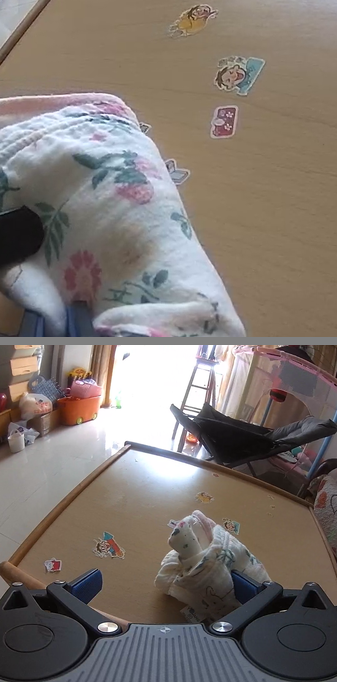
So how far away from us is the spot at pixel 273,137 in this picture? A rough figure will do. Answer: about 231 mm
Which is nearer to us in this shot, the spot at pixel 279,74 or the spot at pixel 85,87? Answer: the spot at pixel 279,74
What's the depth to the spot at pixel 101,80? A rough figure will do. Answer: about 314 mm
